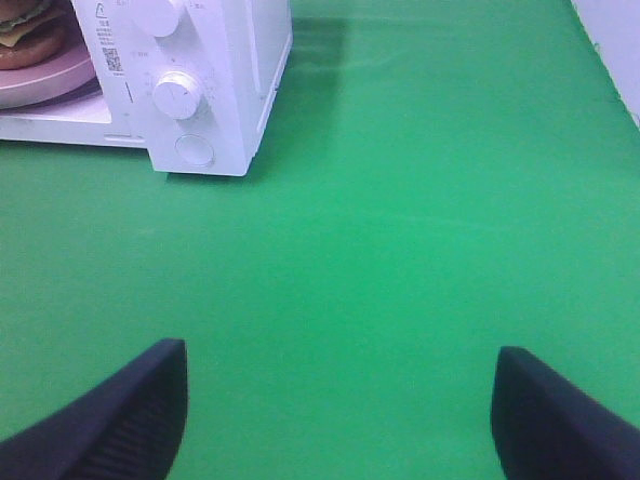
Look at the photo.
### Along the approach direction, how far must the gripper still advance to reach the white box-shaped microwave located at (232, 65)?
Approx. 381 mm

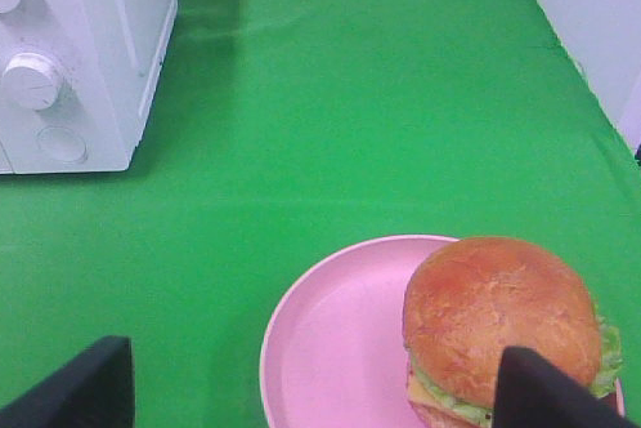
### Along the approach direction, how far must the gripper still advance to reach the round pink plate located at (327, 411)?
Approx. 213 mm

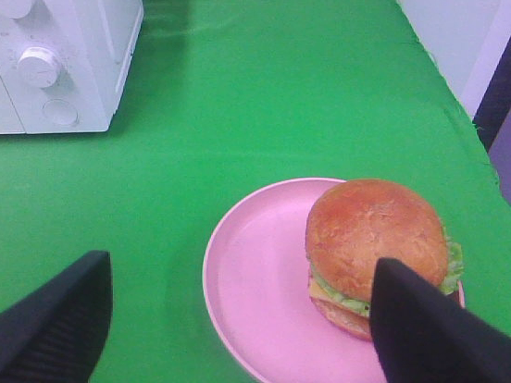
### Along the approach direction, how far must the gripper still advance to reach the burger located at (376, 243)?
Approx. 177 mm

